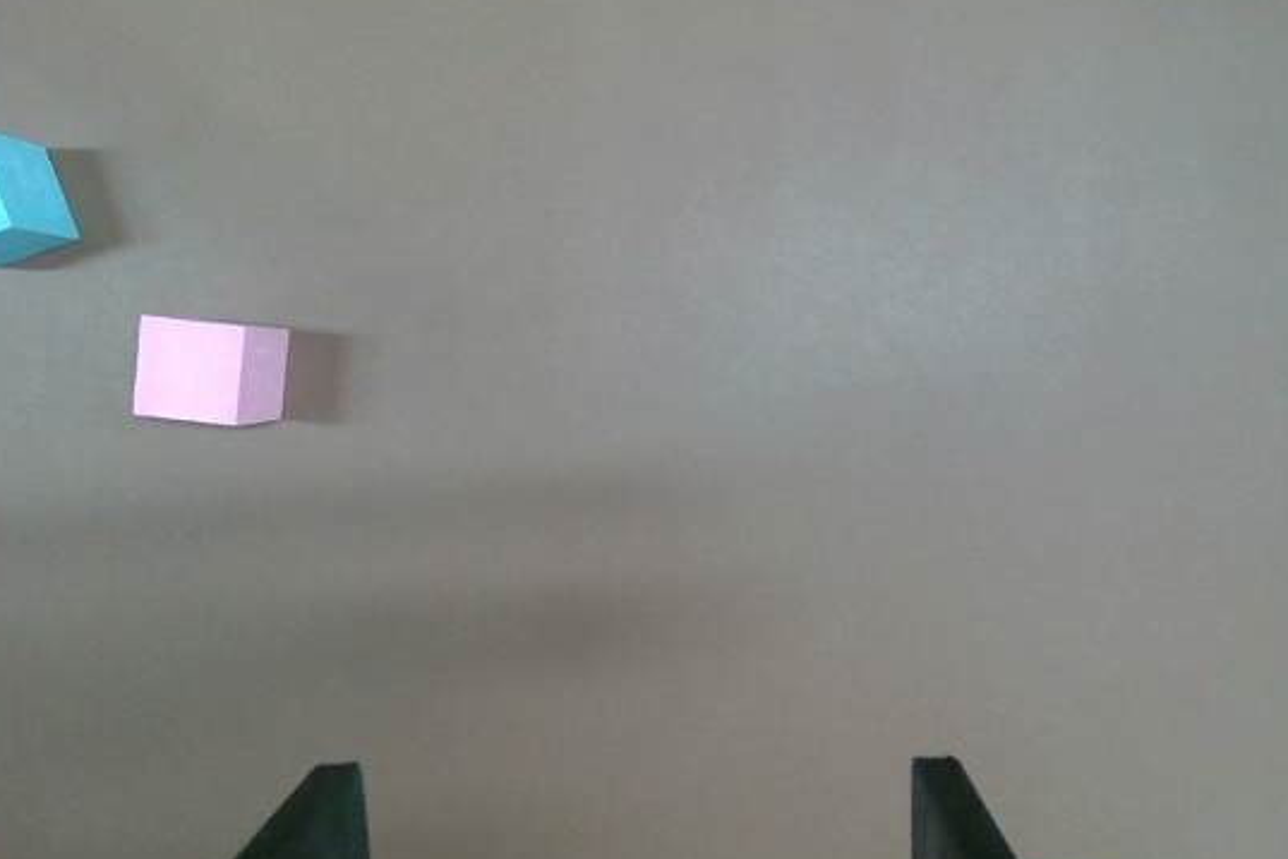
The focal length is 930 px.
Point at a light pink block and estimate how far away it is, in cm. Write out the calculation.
Location: (205, 370)
Opposite edges: (205, 421), (215, 323)
Apparent size = sqrt((215 - 205)**2 + (421 - 323)**2) = 99 px
Actual size ~ 5.7 cm
Depth = focal length * actual size / apparent size = 930 * 5.7 / 99 = 53.5 cm
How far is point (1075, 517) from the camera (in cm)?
59.3
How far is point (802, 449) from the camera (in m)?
0.593
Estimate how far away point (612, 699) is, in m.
0.608
